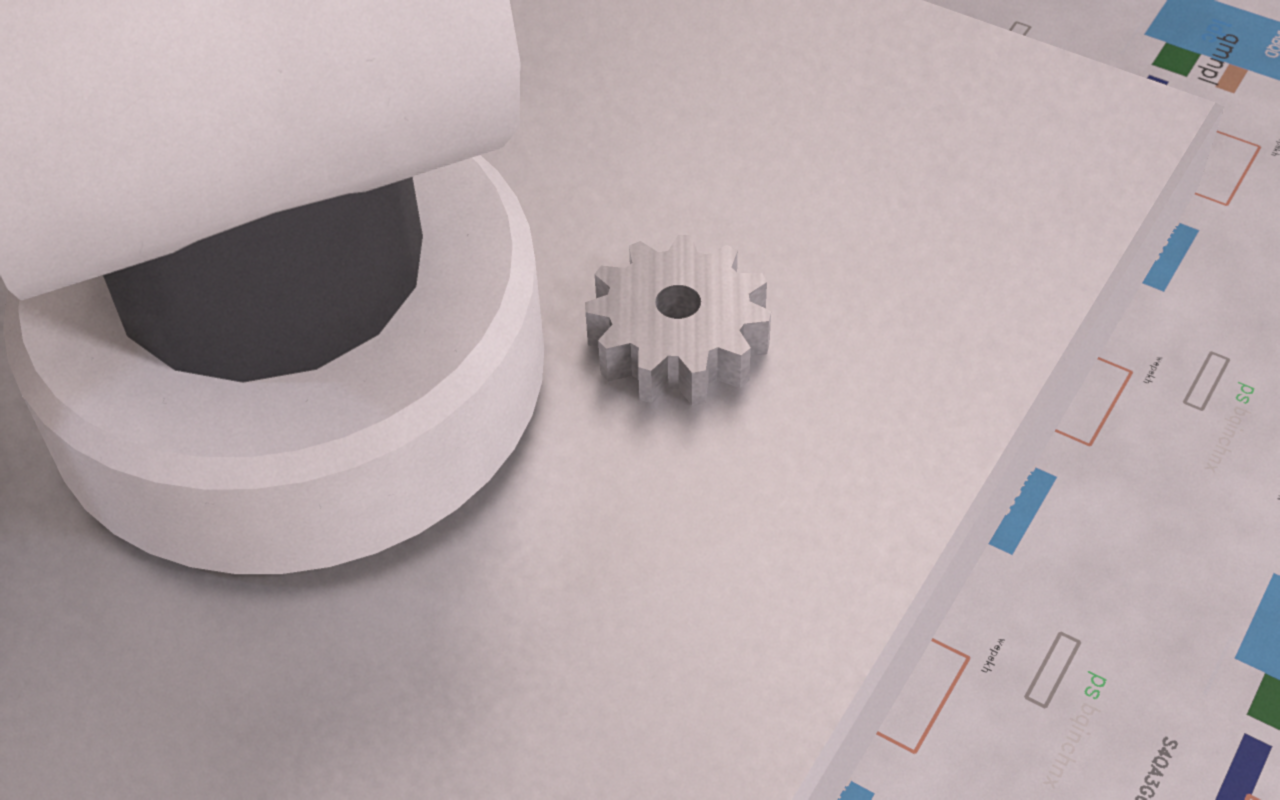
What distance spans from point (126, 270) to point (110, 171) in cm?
4.7

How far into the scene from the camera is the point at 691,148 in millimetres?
393

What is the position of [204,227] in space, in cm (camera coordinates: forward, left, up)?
(26.5, 6.8, 2.7)

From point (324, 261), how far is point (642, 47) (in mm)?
151

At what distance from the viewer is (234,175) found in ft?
0.844

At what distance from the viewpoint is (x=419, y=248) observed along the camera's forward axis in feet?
1.060

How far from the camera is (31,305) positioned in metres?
0.319

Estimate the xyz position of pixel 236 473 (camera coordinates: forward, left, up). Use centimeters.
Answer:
(29.5, 7.0, -1.3)

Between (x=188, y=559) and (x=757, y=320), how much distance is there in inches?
4.77

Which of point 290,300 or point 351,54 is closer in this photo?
point 351,54

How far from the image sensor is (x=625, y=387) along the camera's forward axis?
348mm

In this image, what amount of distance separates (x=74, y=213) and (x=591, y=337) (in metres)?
0.128

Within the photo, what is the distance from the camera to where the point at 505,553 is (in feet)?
1.059

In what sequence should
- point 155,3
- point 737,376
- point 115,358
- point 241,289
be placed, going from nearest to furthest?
point 155,3 → point 241,289 → point 115,358 → point 737,376

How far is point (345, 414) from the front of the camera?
0.300 m

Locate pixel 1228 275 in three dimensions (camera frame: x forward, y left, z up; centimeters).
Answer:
(123.7, -43.1, 9.1)

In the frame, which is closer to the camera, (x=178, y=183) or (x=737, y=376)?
(x=178, y=183)

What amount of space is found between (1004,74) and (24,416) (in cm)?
23.7

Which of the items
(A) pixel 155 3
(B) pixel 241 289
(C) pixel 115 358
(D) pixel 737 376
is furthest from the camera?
(D) pixel 737 376

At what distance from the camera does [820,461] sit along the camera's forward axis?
1.099 feet

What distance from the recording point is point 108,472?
301 millimetres

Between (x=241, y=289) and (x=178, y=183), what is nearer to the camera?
(x=178, y=183)

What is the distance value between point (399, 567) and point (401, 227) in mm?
65
